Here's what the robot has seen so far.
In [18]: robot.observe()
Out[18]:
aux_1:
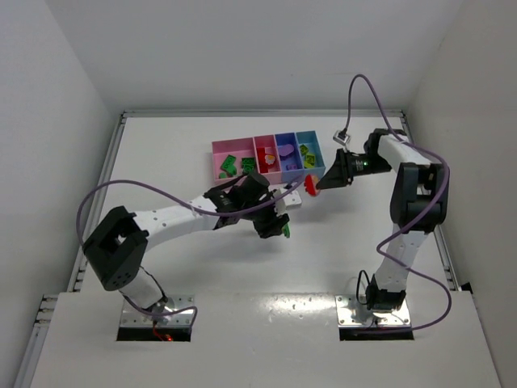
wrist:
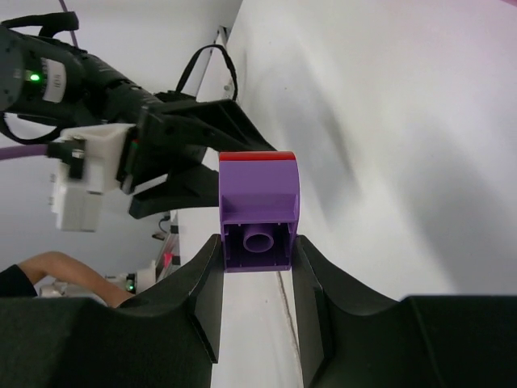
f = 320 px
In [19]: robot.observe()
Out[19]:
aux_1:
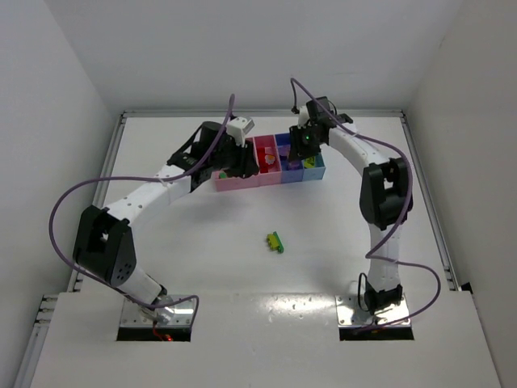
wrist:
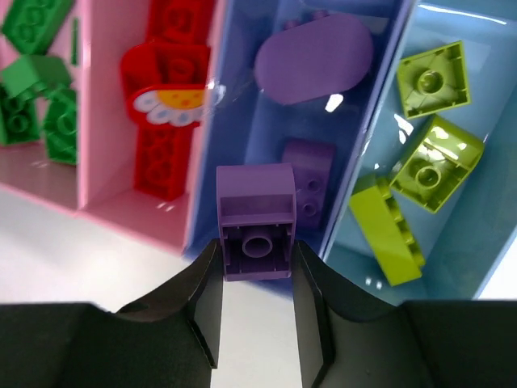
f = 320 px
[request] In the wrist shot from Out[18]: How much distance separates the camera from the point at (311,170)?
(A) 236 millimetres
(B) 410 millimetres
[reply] B
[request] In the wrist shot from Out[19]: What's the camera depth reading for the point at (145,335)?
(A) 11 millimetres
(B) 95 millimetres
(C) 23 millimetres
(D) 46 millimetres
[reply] D
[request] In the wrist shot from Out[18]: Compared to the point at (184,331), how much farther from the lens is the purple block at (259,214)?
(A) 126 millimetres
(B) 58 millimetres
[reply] B
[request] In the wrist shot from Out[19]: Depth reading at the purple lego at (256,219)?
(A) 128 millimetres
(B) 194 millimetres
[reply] A
